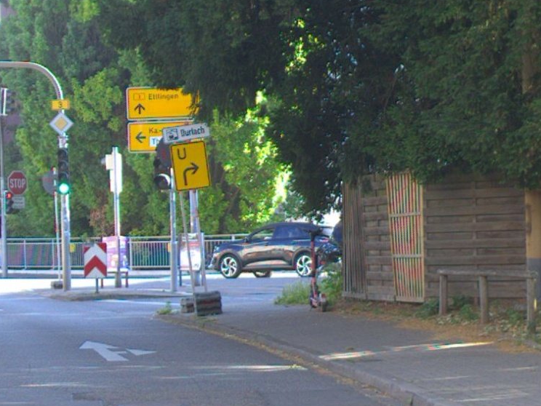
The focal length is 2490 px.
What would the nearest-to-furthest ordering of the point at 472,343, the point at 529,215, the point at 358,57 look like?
1. the point at 472,343
2. the point at 529,215
3. the point at 358,57

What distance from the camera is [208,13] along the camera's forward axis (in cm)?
3218

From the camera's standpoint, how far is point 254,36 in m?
31.3

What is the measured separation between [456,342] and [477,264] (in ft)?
15.7

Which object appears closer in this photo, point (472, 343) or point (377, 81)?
point (472, 343)

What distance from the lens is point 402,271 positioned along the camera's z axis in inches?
1387

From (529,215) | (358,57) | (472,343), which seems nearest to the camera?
(472,343)

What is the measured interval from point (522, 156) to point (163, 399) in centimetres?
865

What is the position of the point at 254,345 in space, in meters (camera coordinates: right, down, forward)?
(-0.19, 1.64, 28.90)

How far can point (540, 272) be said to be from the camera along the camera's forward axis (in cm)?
3149

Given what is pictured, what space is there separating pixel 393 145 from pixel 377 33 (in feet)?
5.13

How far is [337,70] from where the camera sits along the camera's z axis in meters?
33.9

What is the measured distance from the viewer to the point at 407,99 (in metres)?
38.0

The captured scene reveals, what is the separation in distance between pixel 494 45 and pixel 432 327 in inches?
129

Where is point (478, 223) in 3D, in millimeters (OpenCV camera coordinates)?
(2683, 255, 32172)

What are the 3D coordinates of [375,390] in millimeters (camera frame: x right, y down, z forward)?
(899, 1589, 21255)

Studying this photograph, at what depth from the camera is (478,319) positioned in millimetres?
28934

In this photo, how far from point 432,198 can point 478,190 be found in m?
1.18

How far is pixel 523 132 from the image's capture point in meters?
28.1

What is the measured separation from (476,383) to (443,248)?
40.3ft

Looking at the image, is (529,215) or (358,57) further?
(358,57)

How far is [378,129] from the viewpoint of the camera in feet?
110
